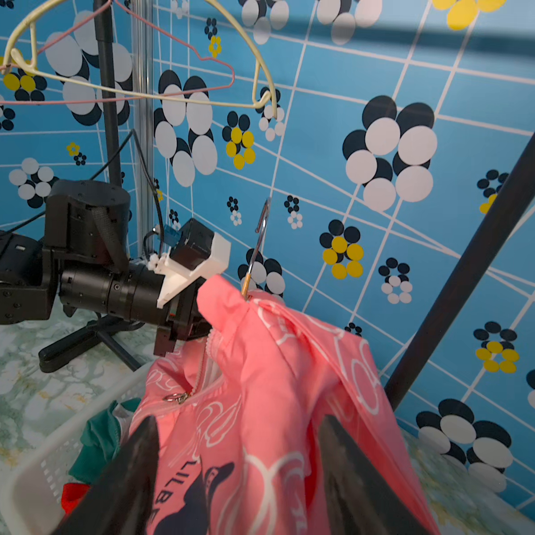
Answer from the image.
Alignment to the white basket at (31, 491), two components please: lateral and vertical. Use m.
Left 0.257 meters, then down 0.326 meters
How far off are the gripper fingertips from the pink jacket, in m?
0.056 meters
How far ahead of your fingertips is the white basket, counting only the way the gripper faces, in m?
0.153 meters
